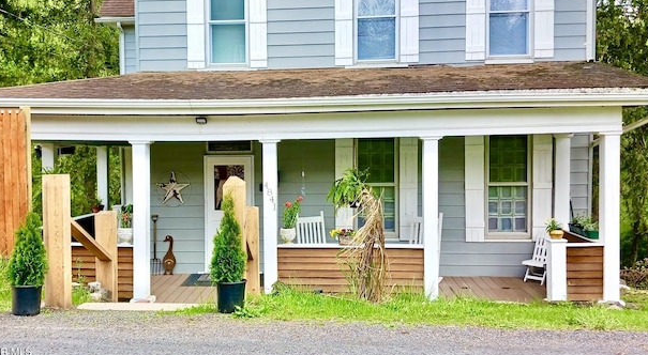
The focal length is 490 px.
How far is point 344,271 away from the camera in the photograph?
666 centimetres

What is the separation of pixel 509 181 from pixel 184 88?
5363mm

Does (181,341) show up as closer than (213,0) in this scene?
Yes

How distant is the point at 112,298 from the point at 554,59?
7701mm

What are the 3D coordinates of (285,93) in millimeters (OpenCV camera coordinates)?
(-536, -1167, 6805)

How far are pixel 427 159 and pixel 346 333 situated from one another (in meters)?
3.01

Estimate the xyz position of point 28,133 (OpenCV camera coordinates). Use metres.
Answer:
(-3.55, -0.53, 5.84)

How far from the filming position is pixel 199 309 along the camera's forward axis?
16.4 feet

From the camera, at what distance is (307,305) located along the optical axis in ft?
17.8

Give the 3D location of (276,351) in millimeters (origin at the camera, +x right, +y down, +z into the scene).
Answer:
(-374, 1382, 3875)

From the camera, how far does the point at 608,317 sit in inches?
188

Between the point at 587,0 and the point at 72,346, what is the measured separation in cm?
867

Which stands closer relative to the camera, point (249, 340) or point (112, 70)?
point (249, 340)

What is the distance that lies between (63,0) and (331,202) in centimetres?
1212

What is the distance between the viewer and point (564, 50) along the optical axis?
26.7 feet

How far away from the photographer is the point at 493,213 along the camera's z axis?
8.06 metres

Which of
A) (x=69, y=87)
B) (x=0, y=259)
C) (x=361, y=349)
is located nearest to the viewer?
(x=361, y=349)

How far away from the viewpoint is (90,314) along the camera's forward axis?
4861 mm

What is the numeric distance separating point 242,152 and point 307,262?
105 inches

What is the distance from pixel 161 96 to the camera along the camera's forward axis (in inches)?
267

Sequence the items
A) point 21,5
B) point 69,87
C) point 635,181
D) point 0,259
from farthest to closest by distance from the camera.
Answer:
1. point 21,5
2. point 635,181
3. point 69,87
4. point 0,259

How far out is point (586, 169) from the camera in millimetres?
8076

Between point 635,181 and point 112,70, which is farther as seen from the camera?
point 112,70
